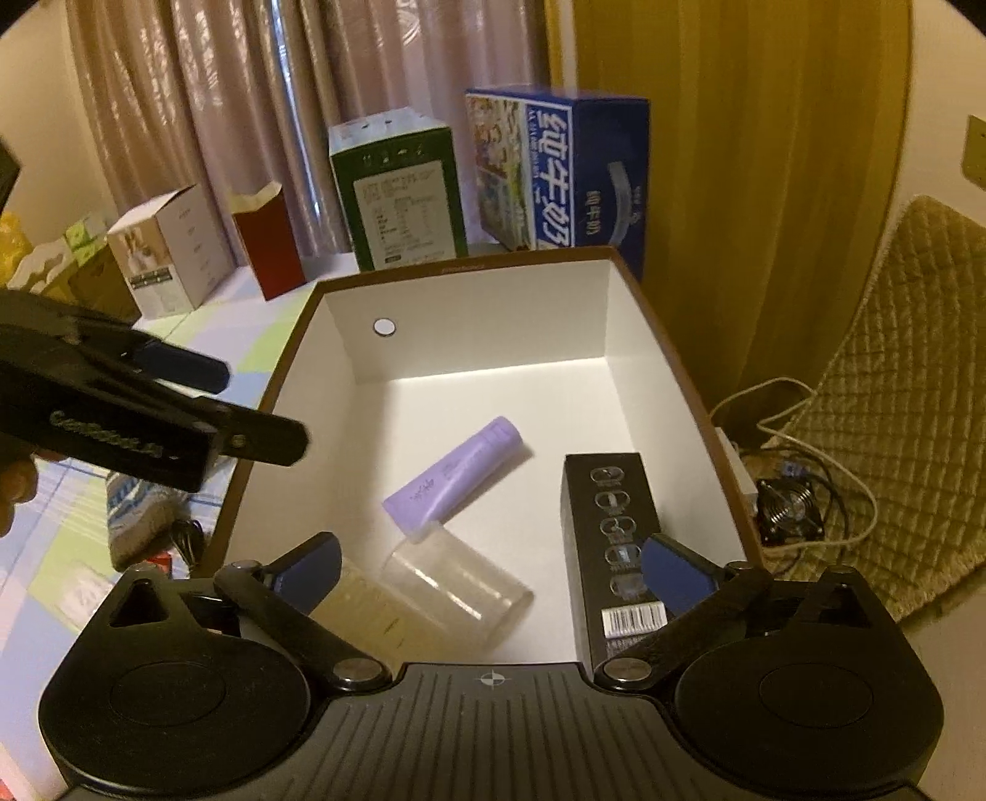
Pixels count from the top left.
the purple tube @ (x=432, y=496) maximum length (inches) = 4
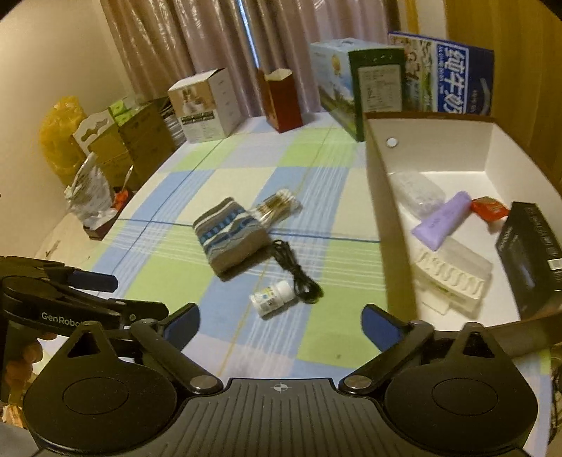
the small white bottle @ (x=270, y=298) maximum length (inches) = 2
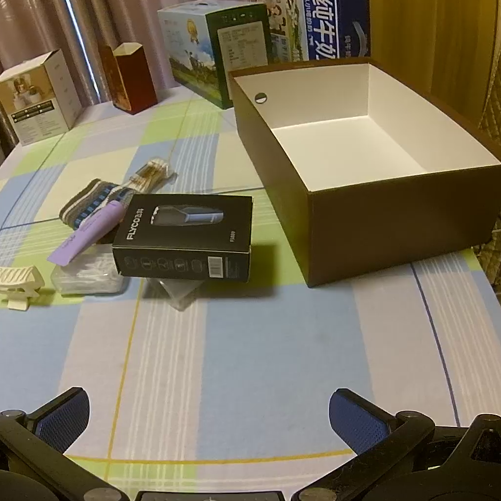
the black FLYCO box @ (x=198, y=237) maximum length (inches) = 5
